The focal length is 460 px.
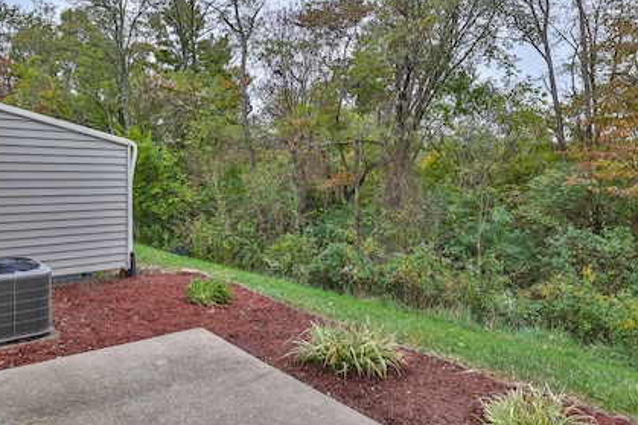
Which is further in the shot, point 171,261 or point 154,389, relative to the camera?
point 171,261

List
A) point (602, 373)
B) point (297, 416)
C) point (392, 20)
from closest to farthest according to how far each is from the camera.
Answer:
point (297, 416) → point (602, 373) → point (392, 20)

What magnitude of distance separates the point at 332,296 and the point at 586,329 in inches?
115

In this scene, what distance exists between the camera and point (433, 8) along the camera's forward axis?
352 inches

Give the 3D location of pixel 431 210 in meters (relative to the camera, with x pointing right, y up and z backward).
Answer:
(1.94, 0.04, -8.33)

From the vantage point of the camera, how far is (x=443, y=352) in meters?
3.62

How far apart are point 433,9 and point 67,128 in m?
7.12

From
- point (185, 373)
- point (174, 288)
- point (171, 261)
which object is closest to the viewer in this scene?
point (185, 373)

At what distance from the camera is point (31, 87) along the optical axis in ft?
41.6

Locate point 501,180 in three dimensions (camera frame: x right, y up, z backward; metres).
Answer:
(3.51, 0.65, -9.33)

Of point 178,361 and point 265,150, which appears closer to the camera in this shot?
point 178,361

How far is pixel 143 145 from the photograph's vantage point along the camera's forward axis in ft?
34.1

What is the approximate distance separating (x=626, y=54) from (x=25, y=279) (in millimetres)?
9227

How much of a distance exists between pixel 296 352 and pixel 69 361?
1.55m

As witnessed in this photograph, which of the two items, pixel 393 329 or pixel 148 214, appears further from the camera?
pixel 148 214

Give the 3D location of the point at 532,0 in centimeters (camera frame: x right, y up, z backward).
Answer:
(458, 462, -1029)

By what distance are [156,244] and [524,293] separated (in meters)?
7.77

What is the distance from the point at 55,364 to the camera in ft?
9.56

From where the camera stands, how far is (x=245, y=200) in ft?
33.0

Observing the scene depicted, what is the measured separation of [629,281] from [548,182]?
89.7 inches

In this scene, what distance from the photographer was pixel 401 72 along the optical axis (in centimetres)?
937

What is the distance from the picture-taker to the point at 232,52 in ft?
43.4

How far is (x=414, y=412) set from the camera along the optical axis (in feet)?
8.59
